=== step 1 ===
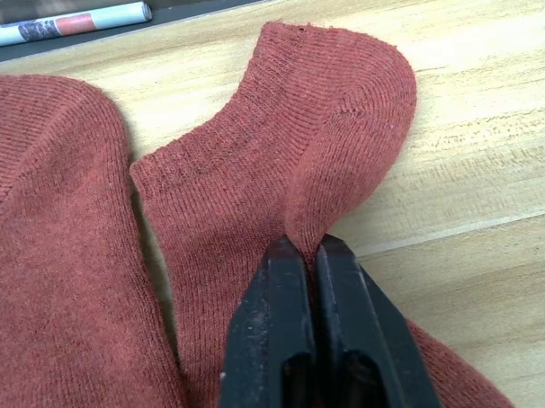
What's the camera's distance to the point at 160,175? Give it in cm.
about 10.7 cm

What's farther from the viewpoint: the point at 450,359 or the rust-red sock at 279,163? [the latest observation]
the rust-red sock at 279,163

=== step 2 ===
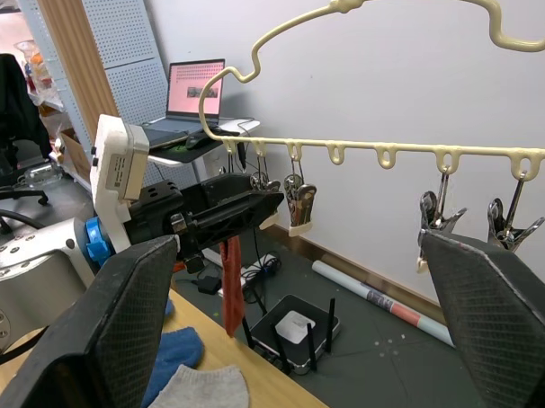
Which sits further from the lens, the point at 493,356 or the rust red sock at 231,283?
the rust red sock at 231,283

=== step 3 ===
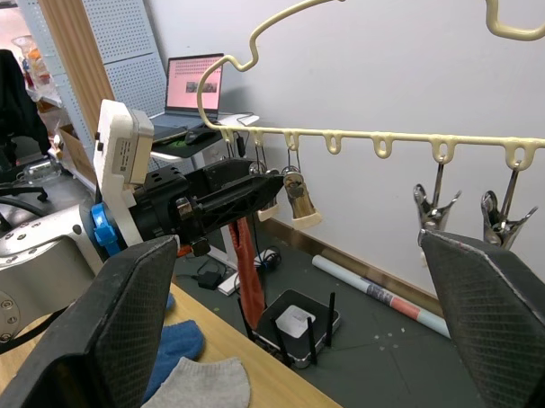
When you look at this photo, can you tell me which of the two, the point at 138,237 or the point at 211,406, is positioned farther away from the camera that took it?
the point at 211,406

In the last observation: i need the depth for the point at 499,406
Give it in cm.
about 7.1 cm

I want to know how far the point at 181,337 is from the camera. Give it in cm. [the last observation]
about 41.0 cm

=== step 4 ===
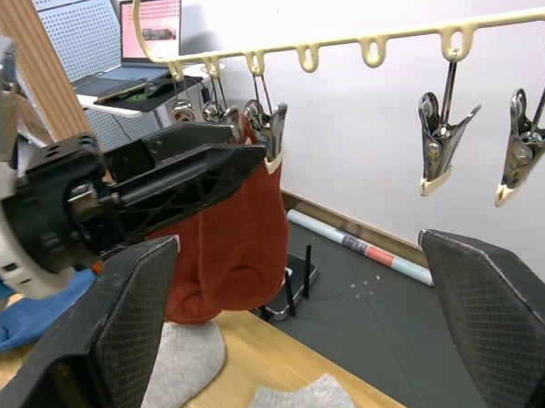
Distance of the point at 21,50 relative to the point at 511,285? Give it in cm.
about 49.6 cm

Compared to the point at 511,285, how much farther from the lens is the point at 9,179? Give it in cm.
about 7.5 cm

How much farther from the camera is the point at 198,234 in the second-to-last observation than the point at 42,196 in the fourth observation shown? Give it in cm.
9.6 cm

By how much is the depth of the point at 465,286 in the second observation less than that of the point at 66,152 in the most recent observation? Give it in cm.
6.5 cm

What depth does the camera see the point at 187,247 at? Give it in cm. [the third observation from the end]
about 22.7 cm

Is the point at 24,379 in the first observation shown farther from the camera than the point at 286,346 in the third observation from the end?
no

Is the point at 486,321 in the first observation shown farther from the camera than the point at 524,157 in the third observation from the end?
no

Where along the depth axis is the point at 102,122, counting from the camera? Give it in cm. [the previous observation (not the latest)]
about 20.8 cm

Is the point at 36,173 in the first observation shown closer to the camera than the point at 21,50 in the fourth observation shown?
yes

